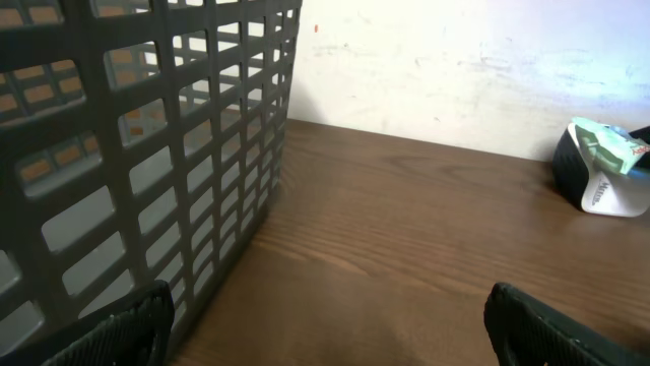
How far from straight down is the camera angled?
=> around 57 degrees
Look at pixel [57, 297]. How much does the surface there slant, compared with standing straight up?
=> around 4 degrees
